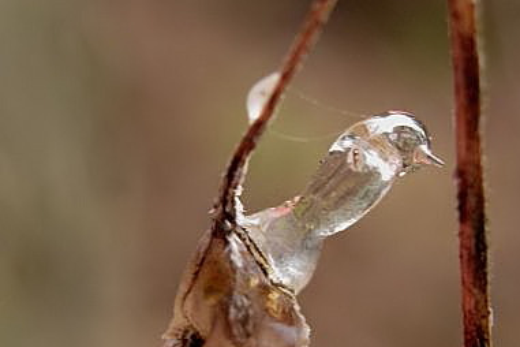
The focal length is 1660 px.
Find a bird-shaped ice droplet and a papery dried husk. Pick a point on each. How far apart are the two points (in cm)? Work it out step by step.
Bird-shaped ice droplet: at (339, 193), depth ≈ 10.7 cm
Papery dried husk: at (234, 323), depth ≈ 9.9 cm
Offset across the image ≈ 1.0 cm
Depth offset = 10.7 - 9.9 = 0.8 cm
Distance = √(offset across the image² + depth offset²) = √(1.0² + 0.8²) = 1.3 cm
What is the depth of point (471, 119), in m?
0.084
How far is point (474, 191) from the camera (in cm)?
8.8
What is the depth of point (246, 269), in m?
0.101
